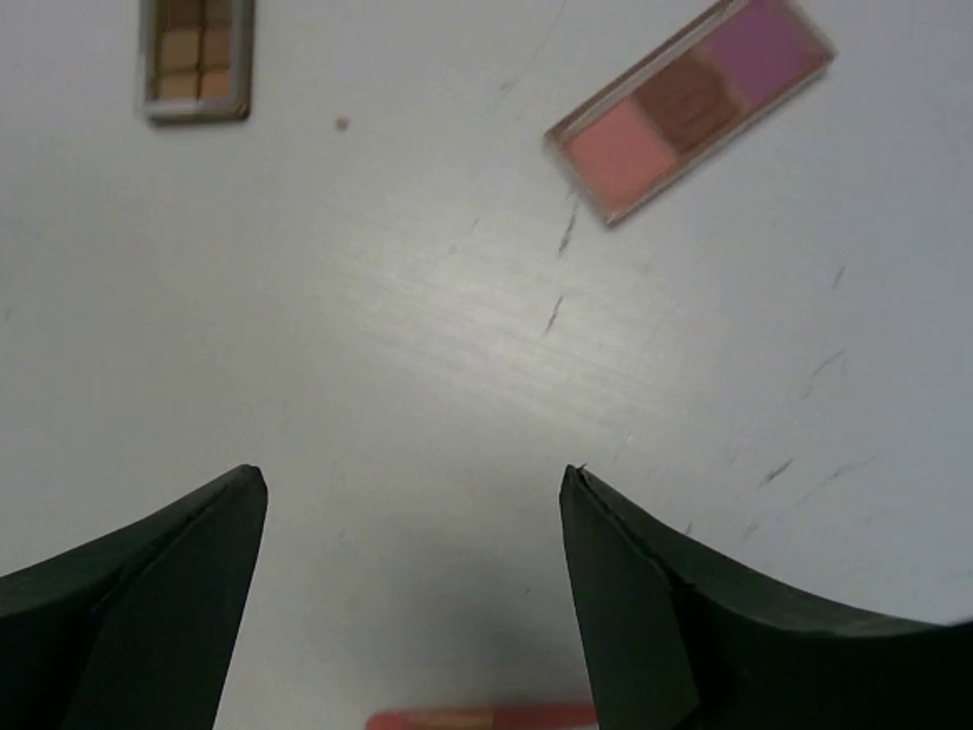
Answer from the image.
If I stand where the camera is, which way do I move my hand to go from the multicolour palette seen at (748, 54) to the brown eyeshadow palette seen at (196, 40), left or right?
Left
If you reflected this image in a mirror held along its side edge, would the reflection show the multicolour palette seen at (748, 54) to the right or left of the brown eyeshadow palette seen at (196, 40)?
Left
